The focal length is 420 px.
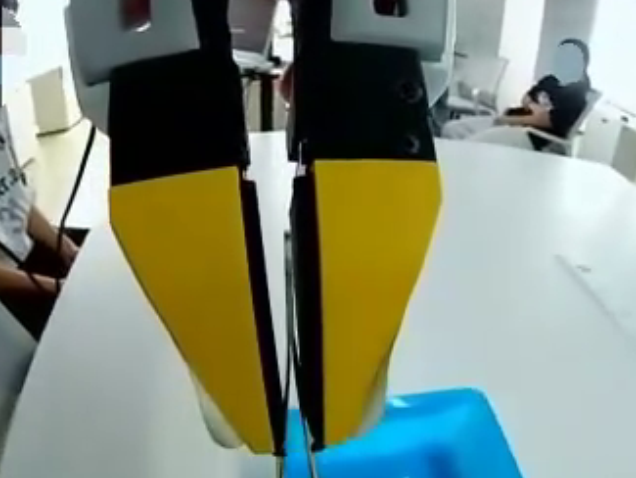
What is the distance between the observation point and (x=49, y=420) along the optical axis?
0.738 ft

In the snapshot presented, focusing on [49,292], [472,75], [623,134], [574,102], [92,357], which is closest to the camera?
[92,357]

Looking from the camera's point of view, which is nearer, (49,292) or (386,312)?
(386,312)

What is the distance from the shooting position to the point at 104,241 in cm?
42.9

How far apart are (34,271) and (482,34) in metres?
4.23

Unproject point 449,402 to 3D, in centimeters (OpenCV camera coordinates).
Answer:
(7.6, 9.1, 21.4)

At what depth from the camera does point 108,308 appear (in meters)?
0.33

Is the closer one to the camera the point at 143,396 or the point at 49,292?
the point at 143,396

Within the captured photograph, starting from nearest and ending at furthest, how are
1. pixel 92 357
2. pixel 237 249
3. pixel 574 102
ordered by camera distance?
pixel 237 249 → pixel 92 357 → pixel 574 102

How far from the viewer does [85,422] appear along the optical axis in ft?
0.75

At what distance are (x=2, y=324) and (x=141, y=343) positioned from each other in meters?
0.12

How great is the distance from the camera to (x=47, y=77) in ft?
10.33

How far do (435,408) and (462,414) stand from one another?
21mm

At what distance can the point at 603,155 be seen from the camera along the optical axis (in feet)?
8.45

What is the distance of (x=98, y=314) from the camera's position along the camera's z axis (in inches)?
12.79

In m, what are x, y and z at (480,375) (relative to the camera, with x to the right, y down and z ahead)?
(0.129, 0.103, 0.296)

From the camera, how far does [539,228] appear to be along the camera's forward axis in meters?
0.54

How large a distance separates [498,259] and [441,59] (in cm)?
42.5

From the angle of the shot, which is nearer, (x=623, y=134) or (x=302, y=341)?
(x=302, y=341)

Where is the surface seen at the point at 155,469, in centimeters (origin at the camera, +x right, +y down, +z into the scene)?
(-9.9, 13.6, 20.8)

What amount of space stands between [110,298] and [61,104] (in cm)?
407.8

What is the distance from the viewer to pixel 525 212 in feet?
1.88

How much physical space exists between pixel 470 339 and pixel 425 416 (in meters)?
0.14
